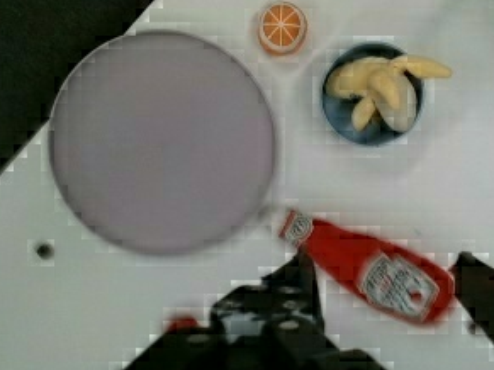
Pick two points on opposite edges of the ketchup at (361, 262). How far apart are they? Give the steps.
Real size: about 20.5 cm
Opposite edges: (272, 218), (448, 306)
Size in the image = sqrt((448 - 272)^2 + (306 - 218)^2) = 197 px
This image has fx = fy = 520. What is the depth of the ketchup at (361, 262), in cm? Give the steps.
Distance from the camera = focal length * real size / size in the image = 520 * 20.5 / 197 = 54.1 cm
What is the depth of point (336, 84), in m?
0.569
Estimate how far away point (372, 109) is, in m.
0.565
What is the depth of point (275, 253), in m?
0.592
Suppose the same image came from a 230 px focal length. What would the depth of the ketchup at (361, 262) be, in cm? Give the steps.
Distance from the camera = focal length * real size / size in the image = 230 * 20.5 / 197 = 23.9 cm
